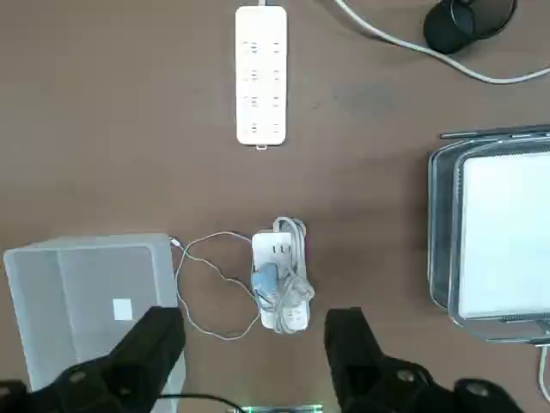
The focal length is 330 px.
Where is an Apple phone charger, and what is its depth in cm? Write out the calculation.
Position in the image: (123, 308)
Opposite edges: (122, 298), (122, 320)
Apparent size = 320 − 298 = 22 px
True size ≈ 4.4 cm
Depth = focal length × true size / apparent size = 330 × 4.4 / 22 = 66.0 cm
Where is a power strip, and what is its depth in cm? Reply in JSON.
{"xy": [259, 72], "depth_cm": 53.3}
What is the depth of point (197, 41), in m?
0.54
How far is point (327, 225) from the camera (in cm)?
60.3
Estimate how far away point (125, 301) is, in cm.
63.4
